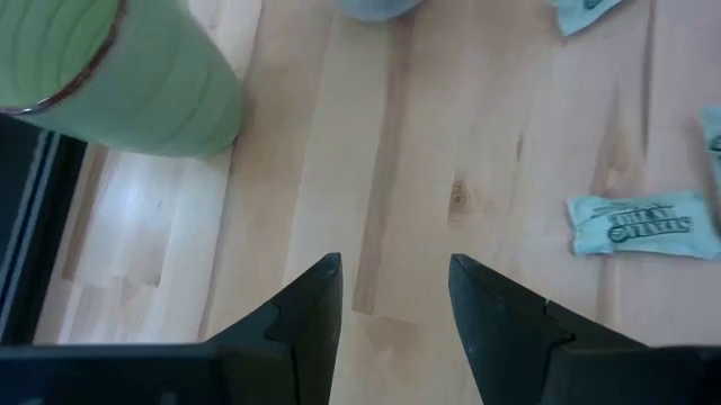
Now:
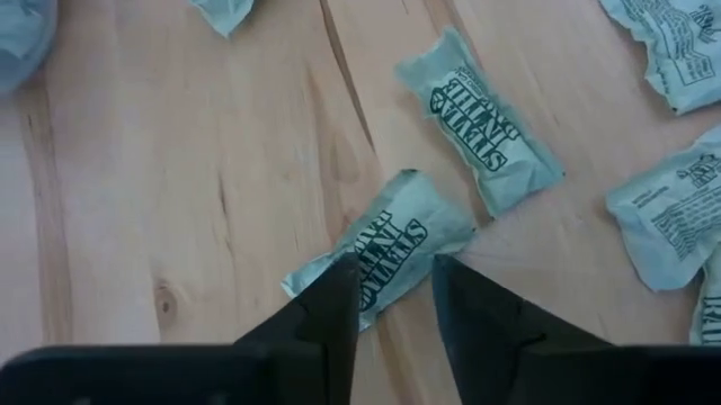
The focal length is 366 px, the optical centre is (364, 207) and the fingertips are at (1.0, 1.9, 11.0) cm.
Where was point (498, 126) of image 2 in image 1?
out of view
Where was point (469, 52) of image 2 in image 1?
out of view
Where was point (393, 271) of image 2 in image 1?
[653, 233]
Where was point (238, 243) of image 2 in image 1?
[521, 178]
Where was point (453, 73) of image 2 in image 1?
out of view
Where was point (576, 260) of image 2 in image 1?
out of view
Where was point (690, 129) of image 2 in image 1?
out of view
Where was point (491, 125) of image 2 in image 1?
out of view
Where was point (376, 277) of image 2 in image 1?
[637, 229]
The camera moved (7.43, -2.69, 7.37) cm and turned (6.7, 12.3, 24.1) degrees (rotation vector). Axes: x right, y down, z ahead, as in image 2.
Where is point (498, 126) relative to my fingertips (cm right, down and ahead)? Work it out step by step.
Match in image 1: out of view, so can't triangulate
Depth by eye ≈ 10.9 cm
Right of the camera = (x - centre x) * depth / focal length = (498 - 364) * 10.9 / 366 = 4.0 cm
Down from the camera = (y - centre y) * depth / focal length = (126 - 207) * 10.9 / 366 = -2.4 cm
From the fingertips = (right, down, depth) - fingertips = (4.0, -2.4, 10.9) - (1.0, 1.9, 11.0) = (3.0, -4.3, -0.1) cm
Between the fingers? no
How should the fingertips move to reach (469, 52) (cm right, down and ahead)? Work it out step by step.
Match in image 1: out of view, so can't triangulate
Depth by eye ≈ 11.5 cm
Right of the camera = (x - centre x) * depth / focal length = (469 - 364) * 11.5 / 366 = 3.3 cm
Down from the camera = (y - centre y) * depth / focal length = (52 - 207) * 11.5 / 366 = -4.9 cm
From the fingertips = (right, down, depth) - fingertips = (3.3, -4.9, 11.5) - (1.0, 1.9, 11.0) = (2.3, -6.8, 0.5) cm
Between the fingers? no
